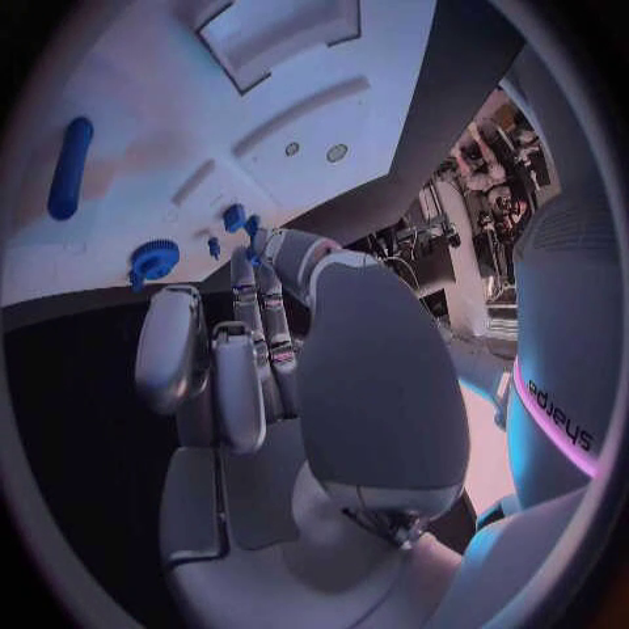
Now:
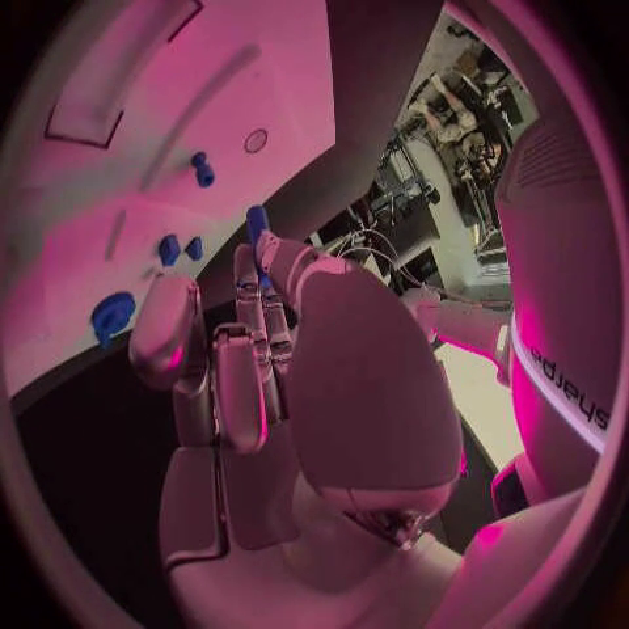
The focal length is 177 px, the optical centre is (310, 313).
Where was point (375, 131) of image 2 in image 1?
[420, 171]
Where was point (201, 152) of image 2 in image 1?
[296, 143]
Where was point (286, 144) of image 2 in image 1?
[354, 163]
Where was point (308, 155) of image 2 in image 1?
[366, 177]
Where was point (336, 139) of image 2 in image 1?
[389, 170]
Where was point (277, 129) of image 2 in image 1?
[354, 149]
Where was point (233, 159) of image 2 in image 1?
[315, 160]
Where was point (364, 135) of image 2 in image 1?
[412, 173]
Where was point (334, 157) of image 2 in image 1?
[382, 184]
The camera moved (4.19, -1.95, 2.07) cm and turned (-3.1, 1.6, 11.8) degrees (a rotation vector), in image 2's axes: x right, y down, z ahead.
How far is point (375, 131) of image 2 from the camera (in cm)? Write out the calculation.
Match in image 1: (420, 171)
Lens distortion: too large to triangulate
Depth by eye ≈ 22.3 cm
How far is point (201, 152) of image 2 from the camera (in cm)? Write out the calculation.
Match in image 1: (296, 143)
Lens distortion: too large to triangulate
Depth by eye ≈ 9.3 cm
